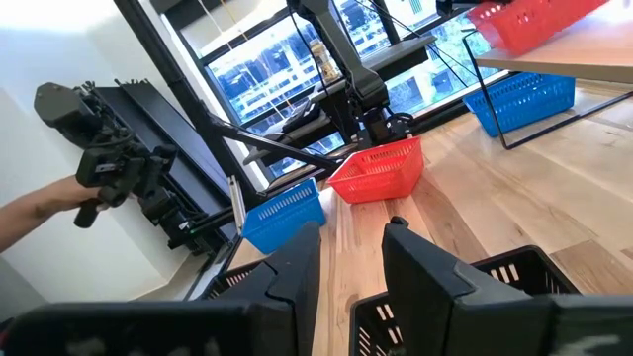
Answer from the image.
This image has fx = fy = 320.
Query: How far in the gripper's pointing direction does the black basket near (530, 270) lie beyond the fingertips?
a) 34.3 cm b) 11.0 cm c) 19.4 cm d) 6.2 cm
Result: b
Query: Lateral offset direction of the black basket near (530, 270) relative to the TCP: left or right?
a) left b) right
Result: b
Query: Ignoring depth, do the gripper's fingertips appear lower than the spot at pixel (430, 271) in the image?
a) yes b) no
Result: b
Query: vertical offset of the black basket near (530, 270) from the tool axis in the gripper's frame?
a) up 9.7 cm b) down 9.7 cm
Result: b
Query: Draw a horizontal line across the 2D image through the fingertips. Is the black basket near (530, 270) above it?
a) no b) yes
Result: a
